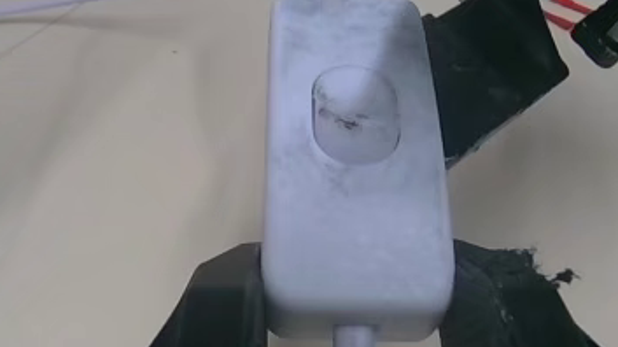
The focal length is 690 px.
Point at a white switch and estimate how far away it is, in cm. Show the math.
Location: (354, 153)
Edge pixels: (266, 165), (443, 165)
Size in pixels = 443 - 266 = 177 px
Actual size: about 2.4 cm
Depth = focal length * actual size / size in pixels = 690 * 2.4 / 177 = 9.4 cm
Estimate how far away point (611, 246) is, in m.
0.280
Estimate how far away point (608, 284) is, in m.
0.263
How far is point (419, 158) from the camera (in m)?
0.094
